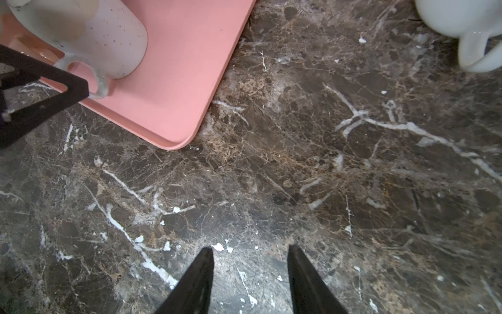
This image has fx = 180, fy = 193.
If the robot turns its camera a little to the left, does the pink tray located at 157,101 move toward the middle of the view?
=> Yes.
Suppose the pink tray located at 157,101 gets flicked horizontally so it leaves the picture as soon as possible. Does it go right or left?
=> Left.
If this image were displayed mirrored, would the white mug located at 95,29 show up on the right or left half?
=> Right.
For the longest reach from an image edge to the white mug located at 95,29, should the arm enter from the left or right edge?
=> Right.
